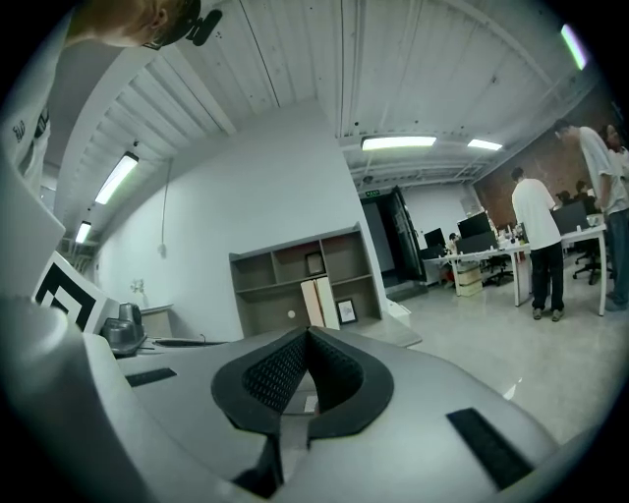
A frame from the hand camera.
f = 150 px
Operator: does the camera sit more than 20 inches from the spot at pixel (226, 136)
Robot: yep
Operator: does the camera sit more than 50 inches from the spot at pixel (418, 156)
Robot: yep
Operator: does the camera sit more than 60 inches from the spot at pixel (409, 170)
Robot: yep
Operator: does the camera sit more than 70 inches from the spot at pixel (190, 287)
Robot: nope
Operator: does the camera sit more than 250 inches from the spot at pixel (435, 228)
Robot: nope
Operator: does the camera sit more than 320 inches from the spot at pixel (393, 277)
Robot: nope
